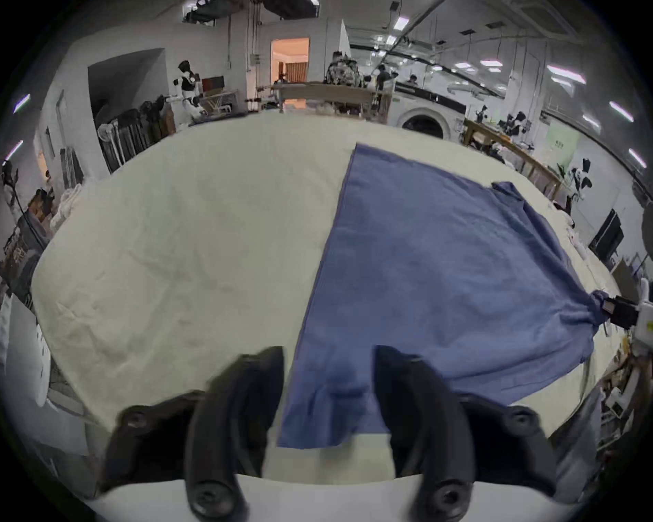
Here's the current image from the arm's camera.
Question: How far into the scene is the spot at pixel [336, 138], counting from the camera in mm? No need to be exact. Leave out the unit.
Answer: 457

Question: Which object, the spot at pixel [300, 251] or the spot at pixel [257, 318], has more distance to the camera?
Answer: spot at pixel [300, 251]

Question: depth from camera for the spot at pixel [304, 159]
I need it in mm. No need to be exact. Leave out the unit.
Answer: 340

